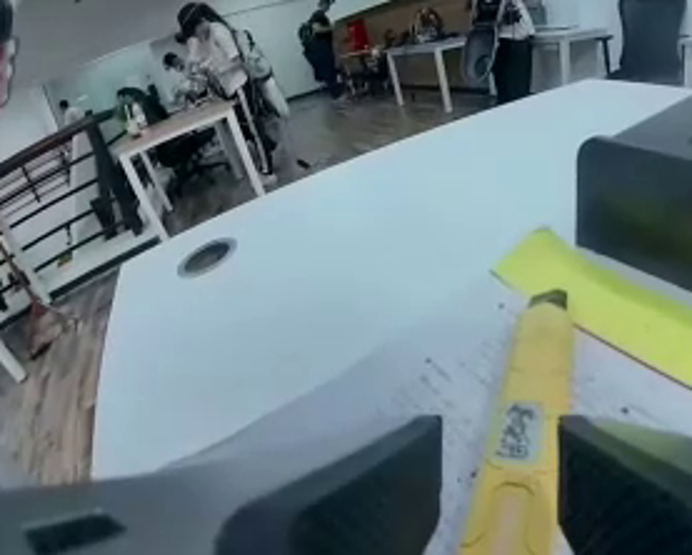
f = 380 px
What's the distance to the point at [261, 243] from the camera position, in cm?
39.1 centimetres
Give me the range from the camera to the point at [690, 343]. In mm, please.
120 millimetres
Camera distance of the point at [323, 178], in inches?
19.6 inches
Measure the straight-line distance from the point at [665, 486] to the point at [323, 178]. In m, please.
0.485 metres
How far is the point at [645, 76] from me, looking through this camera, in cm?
178.4 centimetres
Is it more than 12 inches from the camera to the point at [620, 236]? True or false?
false
